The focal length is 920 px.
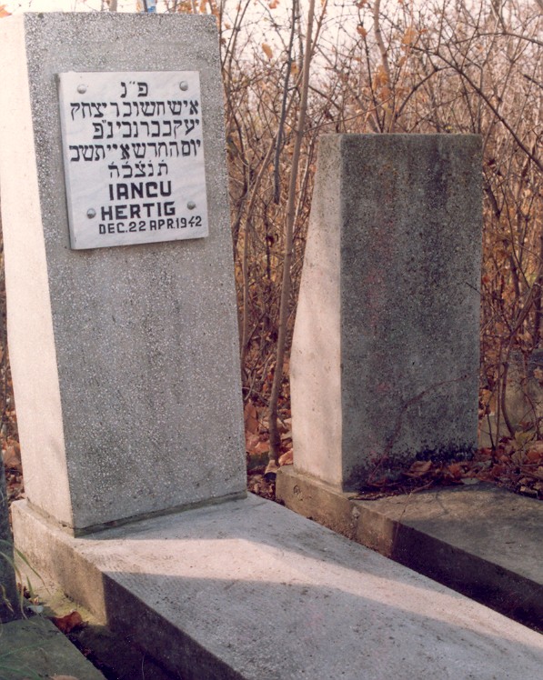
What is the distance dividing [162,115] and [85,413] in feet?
3.77

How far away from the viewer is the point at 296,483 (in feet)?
13.7

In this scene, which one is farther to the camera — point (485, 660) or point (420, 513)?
point (420, 513)

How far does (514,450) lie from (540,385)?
0.74m

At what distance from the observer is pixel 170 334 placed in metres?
3.57

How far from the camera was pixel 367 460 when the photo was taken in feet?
12.9

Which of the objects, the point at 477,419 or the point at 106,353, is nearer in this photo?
the point at 106,353

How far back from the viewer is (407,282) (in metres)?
3.88

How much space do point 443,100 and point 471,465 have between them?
10.4 ft

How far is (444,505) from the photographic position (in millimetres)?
3705

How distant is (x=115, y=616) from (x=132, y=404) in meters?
0.82

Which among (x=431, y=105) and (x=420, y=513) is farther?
(x=431, y=105)

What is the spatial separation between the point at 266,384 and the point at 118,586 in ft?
9.18

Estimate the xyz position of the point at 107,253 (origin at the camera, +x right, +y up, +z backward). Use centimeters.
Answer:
(-60, 32, -339)

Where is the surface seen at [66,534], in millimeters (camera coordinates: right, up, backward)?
(-776, -737, -3488)

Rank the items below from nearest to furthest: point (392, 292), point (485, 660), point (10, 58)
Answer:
point (485, 660) < point (10, 58) < point (392, 292)

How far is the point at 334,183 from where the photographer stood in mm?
3707

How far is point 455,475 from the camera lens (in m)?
3.96

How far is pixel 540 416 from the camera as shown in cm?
457

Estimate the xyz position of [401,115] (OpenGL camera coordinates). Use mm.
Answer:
(760, 1316, -5375)

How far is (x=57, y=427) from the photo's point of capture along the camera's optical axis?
3.42 m

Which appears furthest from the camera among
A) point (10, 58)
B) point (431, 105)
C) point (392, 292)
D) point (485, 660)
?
point (431, 105)

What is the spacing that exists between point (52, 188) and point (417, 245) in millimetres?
1534
